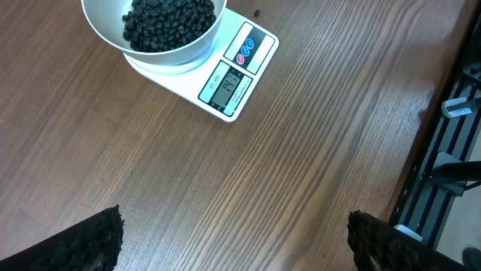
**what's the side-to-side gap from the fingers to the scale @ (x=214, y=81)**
Estimate: 3.8cm to the left.

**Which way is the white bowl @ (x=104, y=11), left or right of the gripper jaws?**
From what I can see, left.

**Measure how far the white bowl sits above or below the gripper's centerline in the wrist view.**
Around 7.9cm up, I think.

